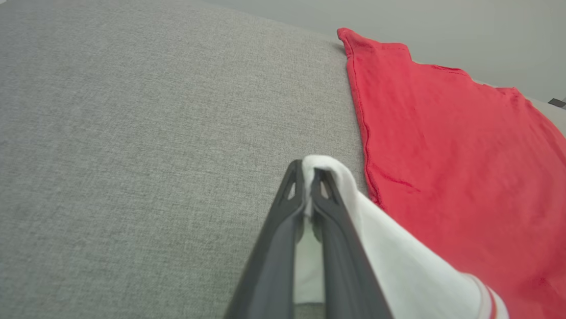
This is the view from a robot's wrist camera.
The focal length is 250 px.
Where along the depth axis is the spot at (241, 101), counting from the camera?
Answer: That's 212 millimeters.
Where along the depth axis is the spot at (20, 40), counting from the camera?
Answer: That's 215 millimeters.
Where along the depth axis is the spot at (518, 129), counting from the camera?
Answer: That's 287 millimeters.
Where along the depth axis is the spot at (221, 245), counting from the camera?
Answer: That's 142 millimeters.
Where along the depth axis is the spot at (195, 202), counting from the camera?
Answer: That's 153 millimeters.
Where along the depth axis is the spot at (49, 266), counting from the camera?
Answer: That's 122 millimeters.
